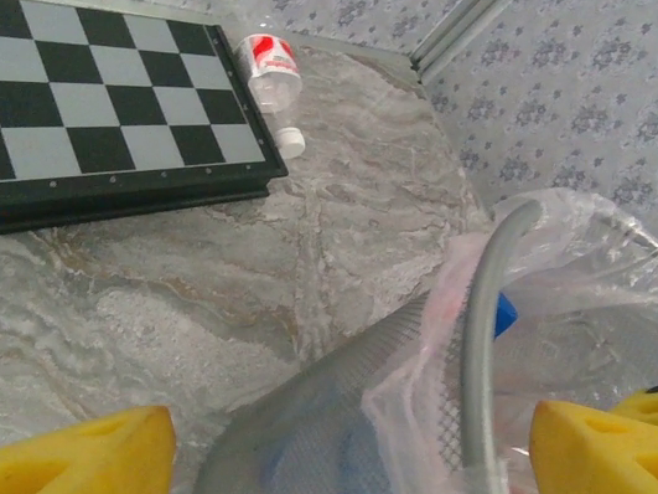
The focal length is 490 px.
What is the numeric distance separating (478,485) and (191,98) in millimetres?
403

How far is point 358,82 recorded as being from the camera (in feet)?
2.20

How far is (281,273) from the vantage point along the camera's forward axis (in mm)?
457

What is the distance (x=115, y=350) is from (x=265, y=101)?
281mm

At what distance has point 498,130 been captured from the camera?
76.6 centimetres

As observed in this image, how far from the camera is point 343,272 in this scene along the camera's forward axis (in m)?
0.50

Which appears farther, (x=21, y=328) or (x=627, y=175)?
(x=627, y=175)

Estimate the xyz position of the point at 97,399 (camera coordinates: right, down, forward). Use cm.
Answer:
(-15.5, 10.2, 32.7)

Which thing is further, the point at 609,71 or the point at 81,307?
the point at 609,71

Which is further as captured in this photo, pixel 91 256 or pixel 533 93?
pixel 533 93

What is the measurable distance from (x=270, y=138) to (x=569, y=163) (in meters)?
0.46

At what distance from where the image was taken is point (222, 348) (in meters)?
0.39

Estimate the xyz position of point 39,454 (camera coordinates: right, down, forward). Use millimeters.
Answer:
(-43, 31, 72)

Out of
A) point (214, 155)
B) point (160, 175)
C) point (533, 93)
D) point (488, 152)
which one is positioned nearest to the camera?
point (160, 175)

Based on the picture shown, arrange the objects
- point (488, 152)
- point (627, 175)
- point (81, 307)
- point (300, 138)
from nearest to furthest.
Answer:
1. point (81, 307)
2. point (300, 138)
3. point (627, 175)
4. point (488, 152)

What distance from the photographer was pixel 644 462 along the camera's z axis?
0.07m

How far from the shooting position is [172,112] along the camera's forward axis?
416 millimetres

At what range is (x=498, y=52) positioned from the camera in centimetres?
74.9

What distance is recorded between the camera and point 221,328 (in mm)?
399

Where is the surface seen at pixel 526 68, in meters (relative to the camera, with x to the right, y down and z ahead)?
(0.297, -0.268, 0.720)

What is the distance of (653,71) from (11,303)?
72.5 centimetres

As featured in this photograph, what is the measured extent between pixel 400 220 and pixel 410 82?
11.05 inches

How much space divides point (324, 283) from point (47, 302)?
0.24m
